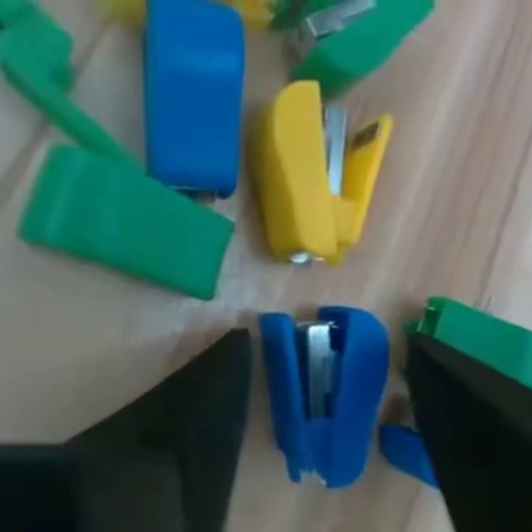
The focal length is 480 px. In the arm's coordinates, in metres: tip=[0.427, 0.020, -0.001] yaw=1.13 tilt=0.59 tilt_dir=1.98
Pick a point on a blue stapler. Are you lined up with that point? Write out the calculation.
Blue stapler: pixel (324, 353)
Going straight down, the gripper lands at: (331, 348)
Error right in the picture: about -0.004 m
Error up in the picture: about -0.001 m
Picture right, in the arm's axes = (cos(yaw), sin(yaw)) = (cos(1.13), sin(1.13)) = (0.427, 0.904)
Picture up, in the arm's axes = (-sin(yaw), cos(yaw)) = (-0.904, 0.427)
Move = error right * picture right + error up * picture up = -0.004 * (0.427, 0.904) + (-0.001) * (-0.904, 0.427) = (-0.001, -0.004) m
New position = tip + move = (0.427, 0.020) + (-0.001, -0.004) = (0.426, 0.016) m
Length of the move = sqrt((-0.001)^2 + (-0.004)^2) = 0.004 m
Lined up (within 0.02 m)? 0.004 < 0.02, so yes
